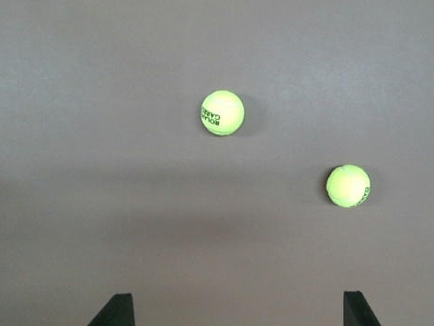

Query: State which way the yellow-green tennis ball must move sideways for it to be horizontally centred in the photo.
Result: left
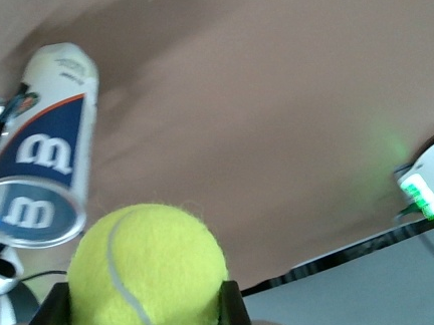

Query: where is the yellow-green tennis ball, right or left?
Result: left
